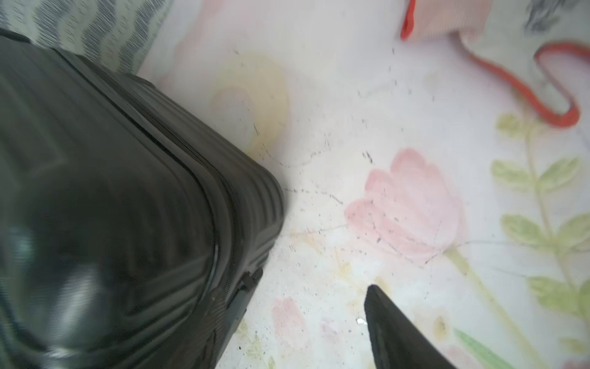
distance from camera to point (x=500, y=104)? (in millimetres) 181 mm.
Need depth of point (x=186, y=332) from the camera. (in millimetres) Looks like 67 mm.
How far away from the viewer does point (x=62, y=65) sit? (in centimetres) Maybe 17.6 cm.
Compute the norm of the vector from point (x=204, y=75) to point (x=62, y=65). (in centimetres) approx 19.5 cm
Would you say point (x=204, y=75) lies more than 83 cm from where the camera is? no
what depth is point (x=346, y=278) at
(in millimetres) The camera is 244 mm from point (x=346, y=278).
